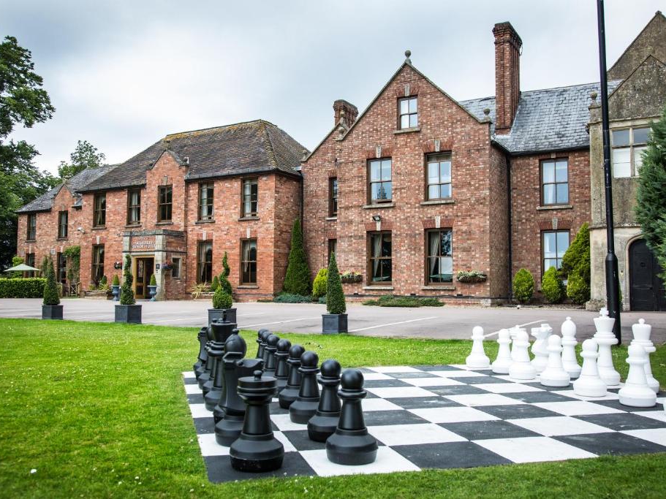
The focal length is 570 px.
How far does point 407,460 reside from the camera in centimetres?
319

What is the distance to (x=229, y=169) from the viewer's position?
26.7m

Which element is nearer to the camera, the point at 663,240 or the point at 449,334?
the point at 663,240

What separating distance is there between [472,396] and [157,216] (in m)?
25.8

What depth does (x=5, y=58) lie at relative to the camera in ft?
130

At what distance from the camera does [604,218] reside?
17.7 m

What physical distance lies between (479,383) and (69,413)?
3641 mm

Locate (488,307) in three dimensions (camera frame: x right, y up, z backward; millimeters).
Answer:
(5492, -2062, -20112)

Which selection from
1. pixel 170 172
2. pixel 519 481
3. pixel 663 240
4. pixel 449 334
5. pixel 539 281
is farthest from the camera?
pixel 170 172

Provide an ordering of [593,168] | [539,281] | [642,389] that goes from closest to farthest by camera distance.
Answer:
1. [642,389]
2. [593,168]
3. [539,281]

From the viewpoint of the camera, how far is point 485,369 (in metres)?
6.46

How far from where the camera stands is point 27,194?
42114 mm

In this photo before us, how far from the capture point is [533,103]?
24.0 metres

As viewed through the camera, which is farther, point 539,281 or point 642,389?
point 539,281

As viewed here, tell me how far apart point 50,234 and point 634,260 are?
3130cm

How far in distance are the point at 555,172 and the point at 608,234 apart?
13721 millimetres

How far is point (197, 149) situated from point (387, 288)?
44.4 ft

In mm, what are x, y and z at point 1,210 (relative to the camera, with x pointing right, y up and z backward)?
(-19303, 2297, -33062)

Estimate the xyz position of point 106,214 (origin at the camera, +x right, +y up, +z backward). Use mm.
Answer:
(-12230, 1895, -30694)

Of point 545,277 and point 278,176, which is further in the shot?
point 278,176

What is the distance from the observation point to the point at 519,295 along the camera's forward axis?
21304 millimetres

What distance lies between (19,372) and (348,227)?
18383 millimetres

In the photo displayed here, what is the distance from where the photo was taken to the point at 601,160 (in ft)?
59.0
